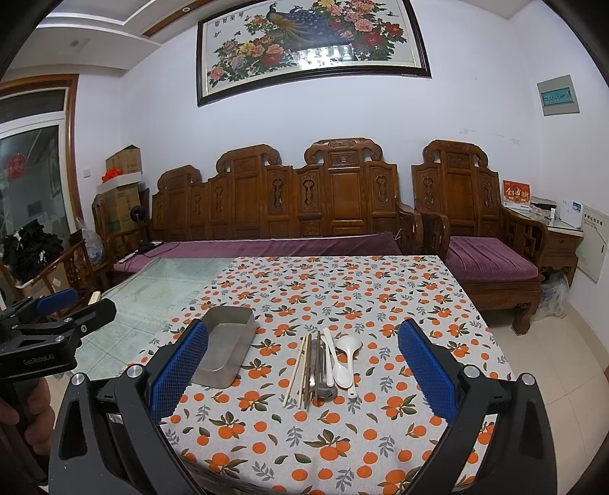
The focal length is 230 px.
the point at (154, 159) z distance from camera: 1.78m
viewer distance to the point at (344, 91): 1.29m
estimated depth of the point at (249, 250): 1.41m
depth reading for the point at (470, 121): 1.13m
